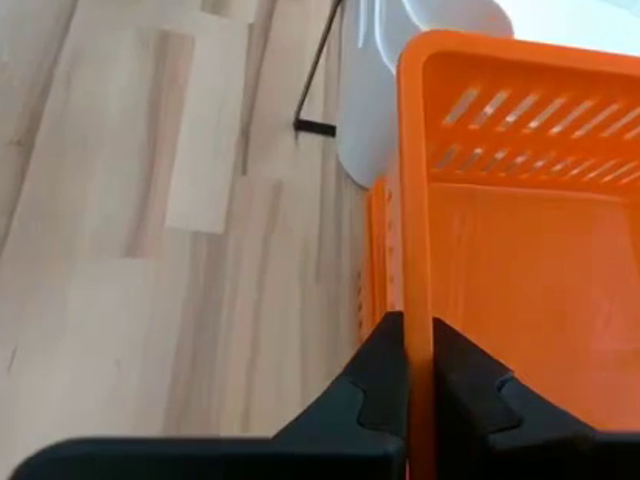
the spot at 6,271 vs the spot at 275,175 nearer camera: spot at 6,271
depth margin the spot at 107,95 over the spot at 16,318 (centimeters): 7.1
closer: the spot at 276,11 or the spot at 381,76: spot at 381,76
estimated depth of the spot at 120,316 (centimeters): 34.2
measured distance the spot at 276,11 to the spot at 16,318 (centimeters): 32.9
